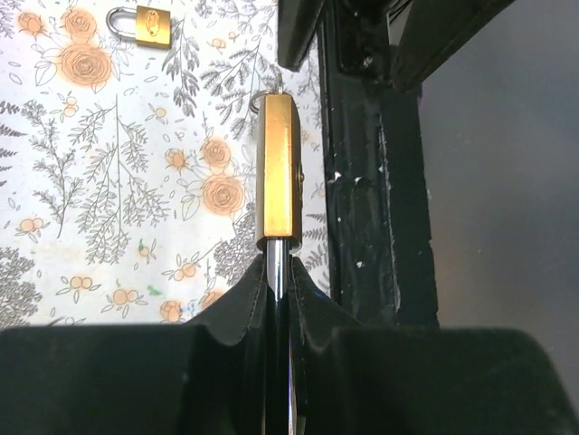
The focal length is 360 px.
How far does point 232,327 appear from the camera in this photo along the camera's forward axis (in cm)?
7.6

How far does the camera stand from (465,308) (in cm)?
41.0

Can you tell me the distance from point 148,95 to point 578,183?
0.589 metres

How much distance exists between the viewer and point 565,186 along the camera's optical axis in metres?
0.501

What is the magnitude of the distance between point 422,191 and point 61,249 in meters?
0.374

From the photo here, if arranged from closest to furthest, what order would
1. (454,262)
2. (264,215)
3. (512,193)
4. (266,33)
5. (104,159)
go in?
(264,215) → (104,159) → (266,33) → (454,262) → (512,193)

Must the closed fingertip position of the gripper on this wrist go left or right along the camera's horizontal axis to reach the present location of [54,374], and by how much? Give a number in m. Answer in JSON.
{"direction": "left", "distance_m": 0.019}

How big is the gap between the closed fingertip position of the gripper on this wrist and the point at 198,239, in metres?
0.194

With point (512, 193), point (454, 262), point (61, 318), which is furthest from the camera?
point (512, 193)

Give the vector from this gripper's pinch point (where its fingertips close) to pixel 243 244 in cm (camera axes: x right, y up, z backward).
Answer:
(-3.6, -0.4, -19.1)

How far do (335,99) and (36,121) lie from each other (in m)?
0.294

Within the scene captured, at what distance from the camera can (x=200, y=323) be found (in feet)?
0.256

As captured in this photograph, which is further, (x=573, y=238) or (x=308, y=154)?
(x=573, y=238)

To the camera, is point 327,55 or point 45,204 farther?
point 327,55

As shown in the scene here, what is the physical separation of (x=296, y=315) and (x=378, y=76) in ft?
1.313

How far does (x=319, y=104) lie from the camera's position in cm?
39.2

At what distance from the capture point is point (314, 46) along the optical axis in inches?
15.87

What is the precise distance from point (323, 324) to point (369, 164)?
0.348 m

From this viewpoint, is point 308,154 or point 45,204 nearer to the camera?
point 45,204

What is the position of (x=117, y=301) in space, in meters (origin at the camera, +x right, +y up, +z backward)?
(-0.140, -0.068, -0.299)

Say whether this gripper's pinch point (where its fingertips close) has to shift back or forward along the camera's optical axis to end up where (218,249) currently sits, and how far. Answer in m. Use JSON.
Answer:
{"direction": "forward", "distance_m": 0.183}

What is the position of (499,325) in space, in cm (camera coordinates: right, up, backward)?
(26.2, -12.6, -42.3)

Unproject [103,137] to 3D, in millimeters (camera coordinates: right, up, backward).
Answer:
(-161, 75, -316)

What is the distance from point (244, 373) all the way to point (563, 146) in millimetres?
628

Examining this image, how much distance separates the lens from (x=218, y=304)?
92 mm

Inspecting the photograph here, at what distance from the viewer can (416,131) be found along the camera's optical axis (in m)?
0.428

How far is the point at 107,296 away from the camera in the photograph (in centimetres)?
29.7
